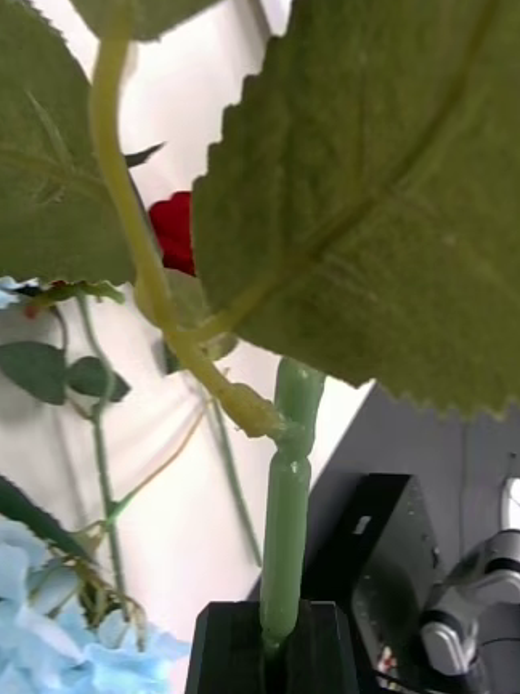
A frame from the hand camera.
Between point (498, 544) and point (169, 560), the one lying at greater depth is point (498, 544).
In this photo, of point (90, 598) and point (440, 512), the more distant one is point (440, 512).
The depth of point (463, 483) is 119.6 inches.
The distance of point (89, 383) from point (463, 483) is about 114.7 inches.
